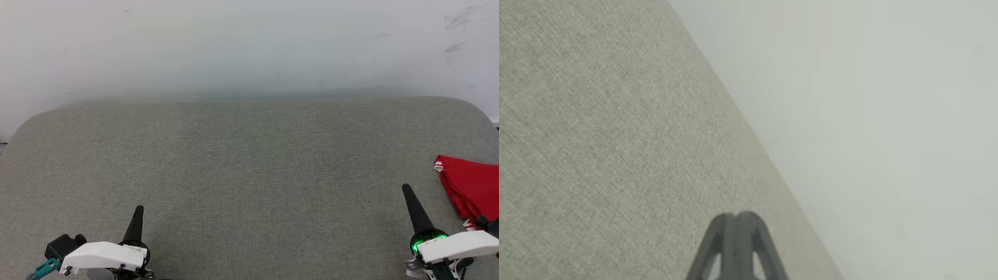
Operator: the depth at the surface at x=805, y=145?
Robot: ~27.7 inches
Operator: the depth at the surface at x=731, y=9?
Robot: ~24.0 inches
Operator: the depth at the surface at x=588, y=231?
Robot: ~7.7 inches
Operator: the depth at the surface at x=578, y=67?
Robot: ~9.5 inches
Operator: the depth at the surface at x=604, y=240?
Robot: ~8.0 inches
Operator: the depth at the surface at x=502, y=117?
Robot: ~7.3 inches
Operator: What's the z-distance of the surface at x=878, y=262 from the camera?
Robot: ~32.0 inches
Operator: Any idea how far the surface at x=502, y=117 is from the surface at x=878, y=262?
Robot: ~30.1 inches
